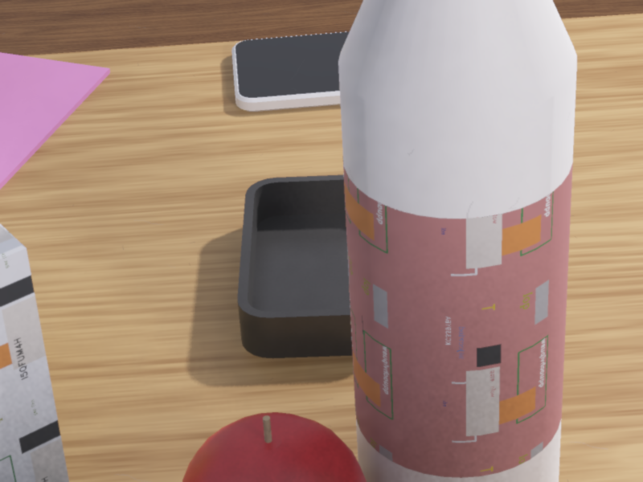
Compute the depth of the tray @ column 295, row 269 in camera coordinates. It's 755 millimeters away.
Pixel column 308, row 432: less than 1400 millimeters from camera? Yep.
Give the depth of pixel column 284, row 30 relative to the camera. Looks like 2664 millimeters.
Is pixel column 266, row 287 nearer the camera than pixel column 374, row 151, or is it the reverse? The closer one is pixel column 374, row 151.
